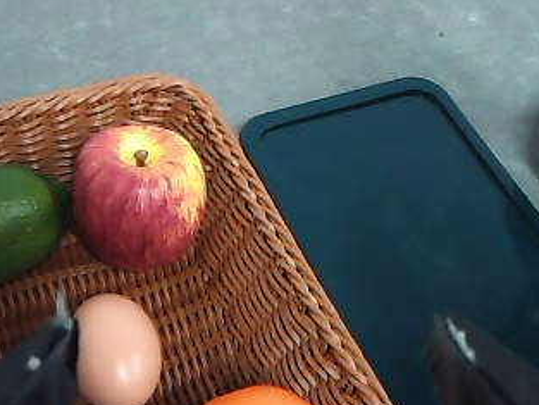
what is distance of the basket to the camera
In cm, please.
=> 41.6 cm.
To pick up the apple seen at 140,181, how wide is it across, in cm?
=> 6.7 cm.
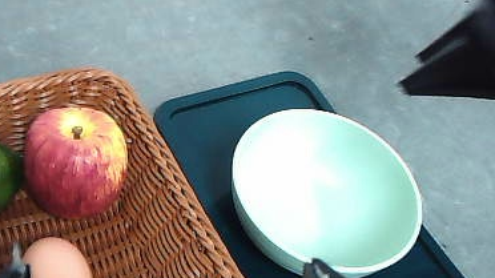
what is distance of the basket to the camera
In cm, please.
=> 42.1 cm.
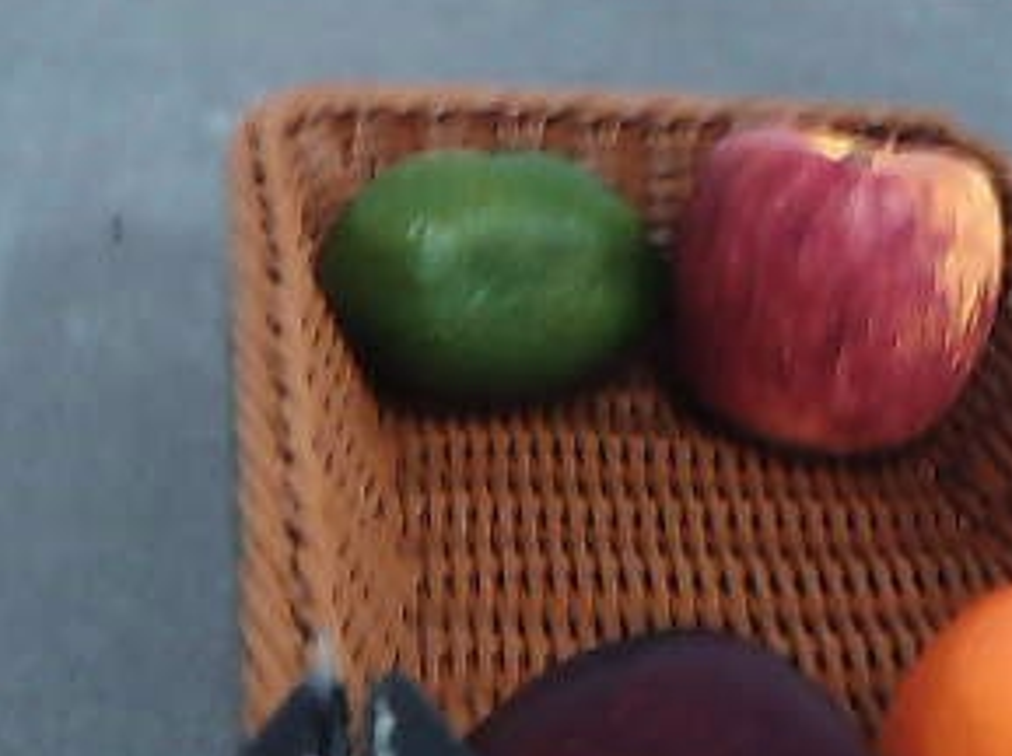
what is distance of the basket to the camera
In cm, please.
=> 33.2 cm.
